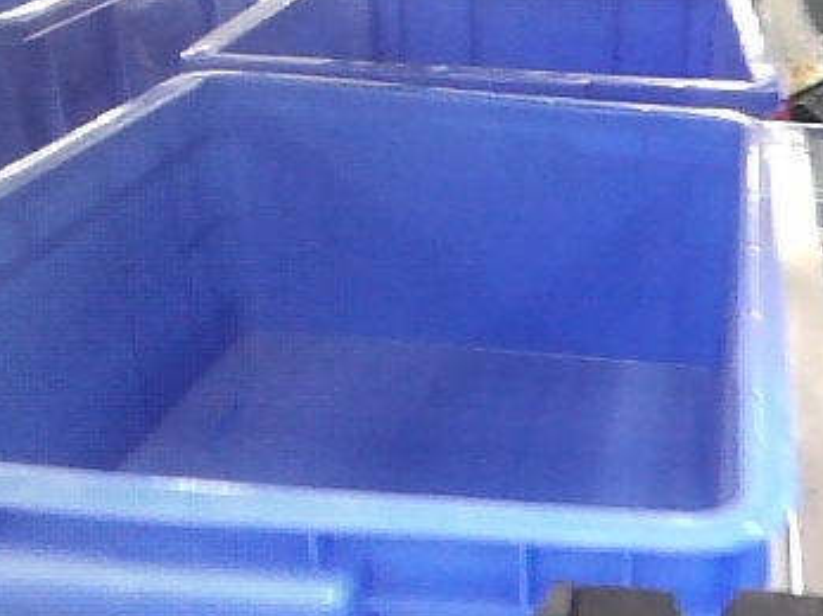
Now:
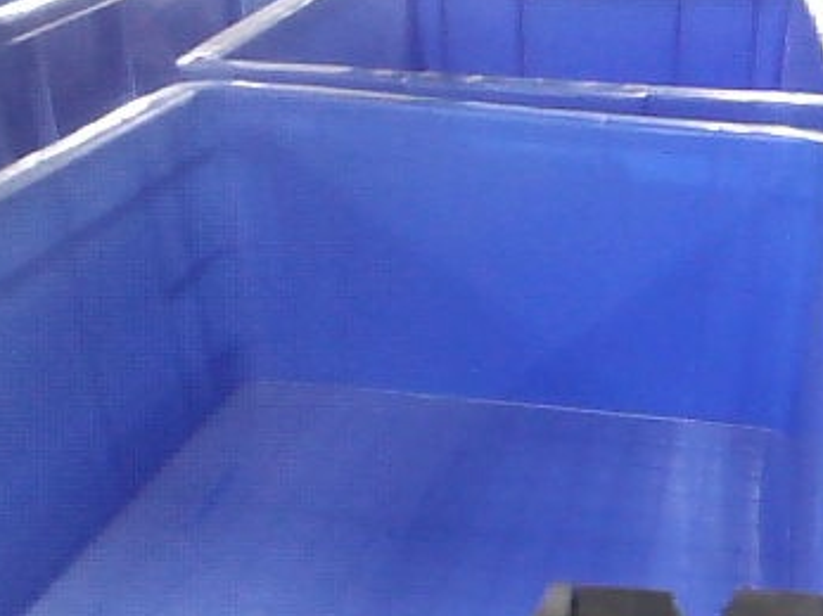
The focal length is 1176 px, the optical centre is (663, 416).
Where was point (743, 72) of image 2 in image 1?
[674, 62]
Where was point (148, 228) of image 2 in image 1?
[166, 195]
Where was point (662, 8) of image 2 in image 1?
[603, 6]
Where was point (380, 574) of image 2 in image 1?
[370, 482]
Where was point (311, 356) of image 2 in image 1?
[301, 311]
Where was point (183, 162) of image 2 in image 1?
[193, 140]
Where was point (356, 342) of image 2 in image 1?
[340, 298]
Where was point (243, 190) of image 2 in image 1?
[241, 165]
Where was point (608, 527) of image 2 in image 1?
[561, 445]
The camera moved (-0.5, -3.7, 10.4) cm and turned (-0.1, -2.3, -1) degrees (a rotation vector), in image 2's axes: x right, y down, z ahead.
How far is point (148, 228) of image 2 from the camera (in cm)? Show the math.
In image 1: (166, 195)
Lens distortion: small
With the camera's turn undone = (166, 195) rotated by (0.1, 2.3, 1) degrees = (224, 188)
Disparity in x = 224 - 148 = 76 px
Pixels from centre = 224 - 663 = -439 px
Depth = (focal length * move right - pixels from centre * move ahead) / disparity = (1176 * (-0.5) - (-439) * 10.4) / 76 = (-588 - (-4565.6)) / 76 = 3977.6 / 76 = 52.3 cm
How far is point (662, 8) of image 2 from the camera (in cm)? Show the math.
In image 1: (603, 6)
Lens distortion: small
With the camera's turn undone = (603, 6) rotated by (0.1, 2.3, 1) degrees = (657, 4)
Disparity in x = 657 - 662 = -5 px, too small to triangulate
Estimated depth: about 100.6 cm
